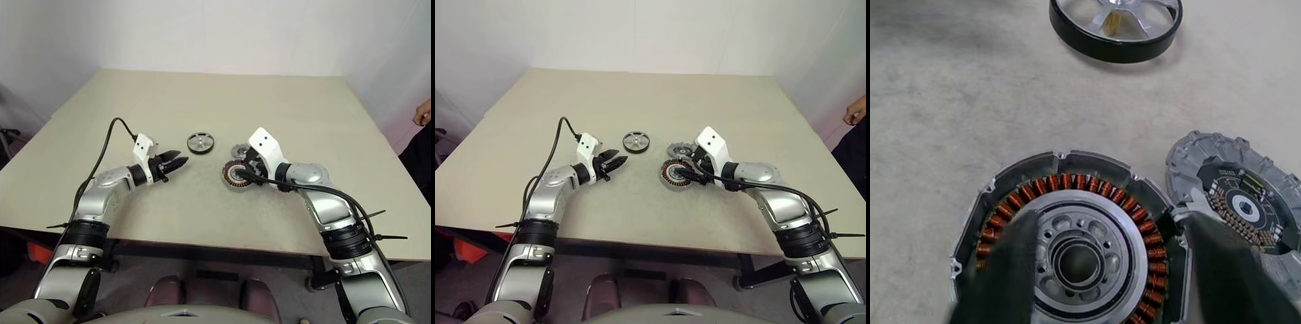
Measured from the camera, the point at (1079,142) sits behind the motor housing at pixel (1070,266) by 5.4 centimeters.
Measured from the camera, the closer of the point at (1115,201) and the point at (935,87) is the point at (1115,201).
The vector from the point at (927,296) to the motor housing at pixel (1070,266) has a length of 6.1 centimeters.
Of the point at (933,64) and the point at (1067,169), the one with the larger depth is the point at (933,64).
